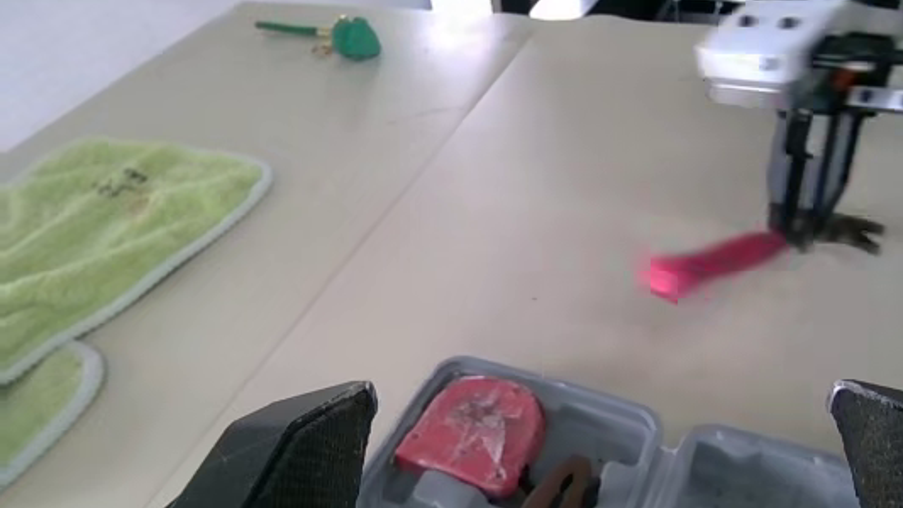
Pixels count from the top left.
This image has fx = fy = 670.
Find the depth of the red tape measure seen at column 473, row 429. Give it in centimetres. 30.9 centimetres.
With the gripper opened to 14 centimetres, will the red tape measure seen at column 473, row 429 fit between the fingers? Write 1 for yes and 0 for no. 1
